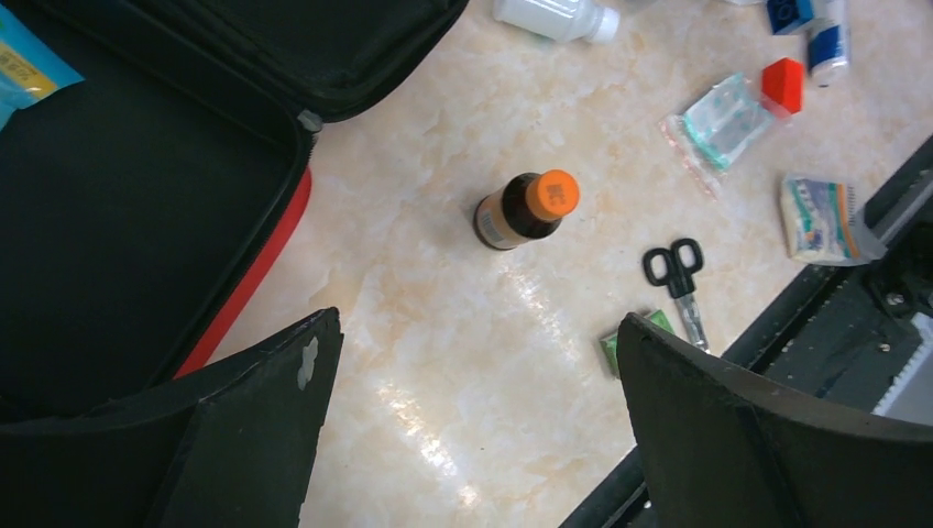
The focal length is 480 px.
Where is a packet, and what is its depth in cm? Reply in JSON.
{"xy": [36, 74], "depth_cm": 27.3}
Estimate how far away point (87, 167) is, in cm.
28.9
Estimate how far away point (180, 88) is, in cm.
30.5
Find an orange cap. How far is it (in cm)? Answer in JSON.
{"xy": [552, 195], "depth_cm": 28.1}
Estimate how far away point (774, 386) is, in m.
0.090
